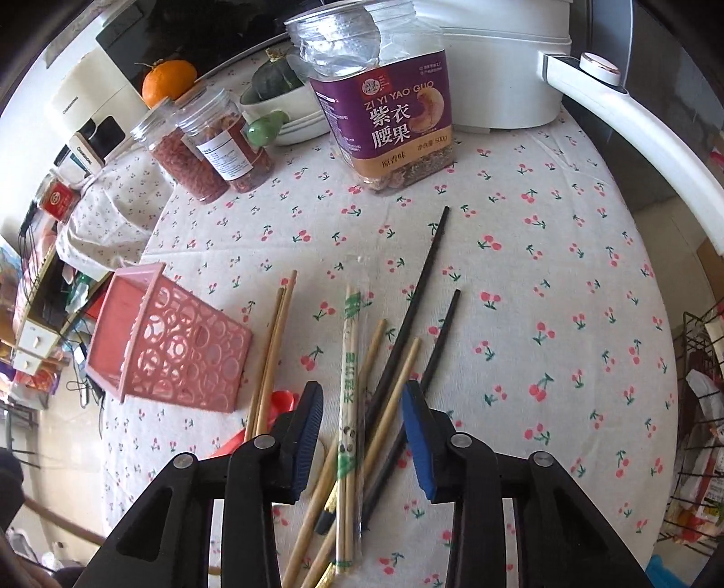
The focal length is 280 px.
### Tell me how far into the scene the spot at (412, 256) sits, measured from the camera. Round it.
Approx. 19 centimetres.

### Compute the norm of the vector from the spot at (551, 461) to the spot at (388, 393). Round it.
Approx. 11 centimetres.

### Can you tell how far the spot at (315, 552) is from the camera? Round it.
Approx. 13 centimetres.

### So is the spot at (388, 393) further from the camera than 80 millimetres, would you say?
Yes.

